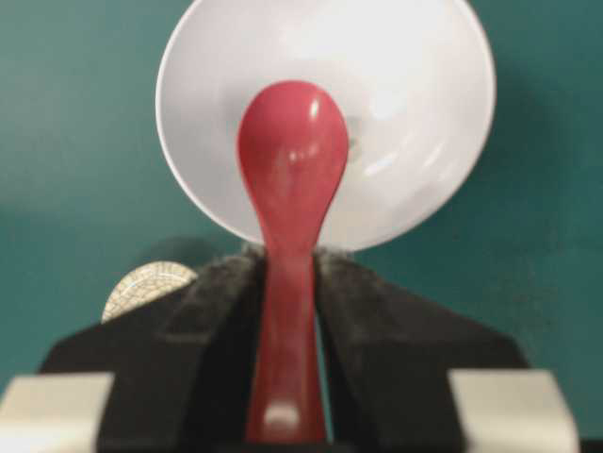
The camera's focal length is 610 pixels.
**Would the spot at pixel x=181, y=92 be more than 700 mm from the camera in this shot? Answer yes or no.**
no

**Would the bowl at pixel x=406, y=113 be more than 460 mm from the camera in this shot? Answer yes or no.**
no

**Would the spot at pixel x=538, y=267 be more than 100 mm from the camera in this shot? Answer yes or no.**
yes

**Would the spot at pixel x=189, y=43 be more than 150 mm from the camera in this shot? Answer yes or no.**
yes

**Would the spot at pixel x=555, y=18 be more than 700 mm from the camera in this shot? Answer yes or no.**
no

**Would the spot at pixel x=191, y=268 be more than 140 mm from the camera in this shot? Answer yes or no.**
yes

